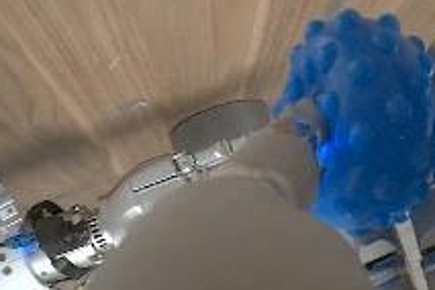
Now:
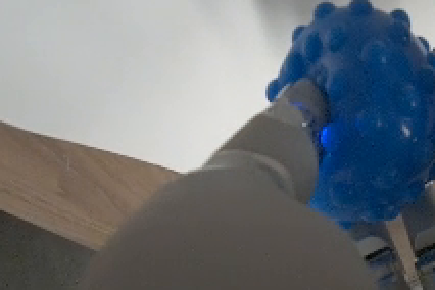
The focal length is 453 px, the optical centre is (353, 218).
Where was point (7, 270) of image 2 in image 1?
out of view
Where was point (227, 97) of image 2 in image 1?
out of view
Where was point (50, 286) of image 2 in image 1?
out of view
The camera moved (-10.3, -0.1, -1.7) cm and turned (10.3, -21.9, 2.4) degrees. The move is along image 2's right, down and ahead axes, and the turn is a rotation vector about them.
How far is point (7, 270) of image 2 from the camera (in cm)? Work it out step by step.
In image 1: out of view, so can't triangulate
Depth ≈ 106.6 cm
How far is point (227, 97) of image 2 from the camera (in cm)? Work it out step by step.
In image 1: out of view, so can't triangulate
Depth ≈ 21.5 cm
